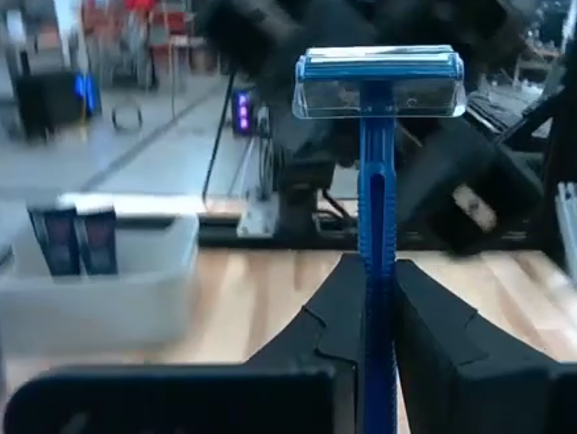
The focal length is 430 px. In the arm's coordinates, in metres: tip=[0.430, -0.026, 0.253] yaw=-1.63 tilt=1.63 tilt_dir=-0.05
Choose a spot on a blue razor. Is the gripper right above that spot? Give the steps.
Blue razor: at (376, 157)
Where the gripper would land: (376, 275)
Gap right in the image: about -0.003 m
Gap up in the image: about -0.002 m
Image right, in the arm's axes = (cos(yaw), sin(yaw)) = (cos(-1.63), sin(-1.63)) = (-0.059, -0.998)
Image up, in the arm's axes = (-sin(yaw), cos(yaw)) = (0.998, -0.059)
Move = gap right * image right + gap up * image up = -0.003 * (-0.059, -0.998) + (-0.002) * (0.998, -0.059) = (-0.002, 0.003) m
Goal = tip + move = (0.430, -0.026) + (-0.002, 0.003) = (0.428, -0.023) m
Length of the move = sqrt((-0.002)^2 + 0.003^2) = 0.004 m
Lined up (within 0.02 m)? 0.004 < 0.02, so yes
